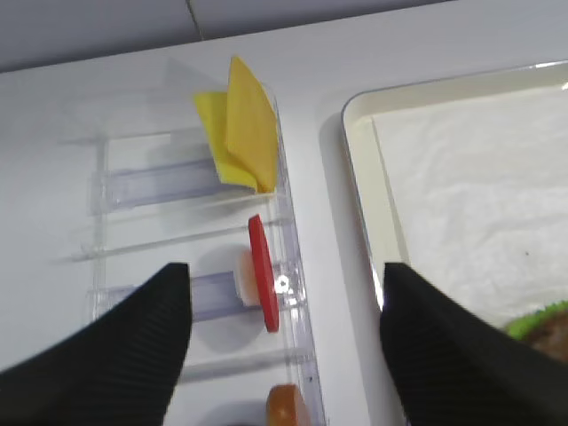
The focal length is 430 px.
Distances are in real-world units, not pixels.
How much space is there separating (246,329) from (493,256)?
208mm

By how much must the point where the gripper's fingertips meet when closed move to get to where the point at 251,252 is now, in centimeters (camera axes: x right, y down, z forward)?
(-2.6, 1.6, 19.9)

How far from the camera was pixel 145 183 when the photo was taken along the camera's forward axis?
0.41 metres

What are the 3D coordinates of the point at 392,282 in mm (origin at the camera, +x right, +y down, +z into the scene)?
(27, 22, 108)

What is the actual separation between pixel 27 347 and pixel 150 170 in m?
0.18

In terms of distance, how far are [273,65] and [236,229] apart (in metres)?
0.18

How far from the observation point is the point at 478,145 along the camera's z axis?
39.2 cm

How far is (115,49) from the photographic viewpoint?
477 millimetres

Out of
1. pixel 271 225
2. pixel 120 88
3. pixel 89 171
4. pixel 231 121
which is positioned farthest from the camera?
pixel 120 88

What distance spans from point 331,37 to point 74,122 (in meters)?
0.28

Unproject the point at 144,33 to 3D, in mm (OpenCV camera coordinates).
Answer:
(-149, -168, 462)

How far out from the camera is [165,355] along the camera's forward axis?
9.9 cm

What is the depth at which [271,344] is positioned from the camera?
0.35 m

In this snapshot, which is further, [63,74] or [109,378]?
[63,74]

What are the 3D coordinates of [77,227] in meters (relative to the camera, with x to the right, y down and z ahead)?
(-0.188, 0.032, 0.397)

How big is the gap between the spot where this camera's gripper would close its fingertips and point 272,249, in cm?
25.3

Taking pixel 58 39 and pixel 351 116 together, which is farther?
pixel 58 39

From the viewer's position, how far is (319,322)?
0.35 m

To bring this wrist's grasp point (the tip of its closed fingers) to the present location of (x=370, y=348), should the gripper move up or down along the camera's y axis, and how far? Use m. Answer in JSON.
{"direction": "down", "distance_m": 0.093}

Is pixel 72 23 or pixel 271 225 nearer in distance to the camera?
pixel 271 225

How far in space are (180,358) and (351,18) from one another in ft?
1.40

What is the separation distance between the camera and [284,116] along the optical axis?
0.42 meters

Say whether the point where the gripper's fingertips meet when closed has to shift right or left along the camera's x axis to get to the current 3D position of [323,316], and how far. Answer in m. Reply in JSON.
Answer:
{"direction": "right", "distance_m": 0.030}

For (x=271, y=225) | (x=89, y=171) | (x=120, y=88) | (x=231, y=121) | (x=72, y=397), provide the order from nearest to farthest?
(x=72, y=397), (x=231, y=121), (x=271, y=225), (x=89, y=171), (x=120, y=88)

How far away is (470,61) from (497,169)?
0.12 m

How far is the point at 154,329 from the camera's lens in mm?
92

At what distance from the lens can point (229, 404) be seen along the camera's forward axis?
1.091 ft
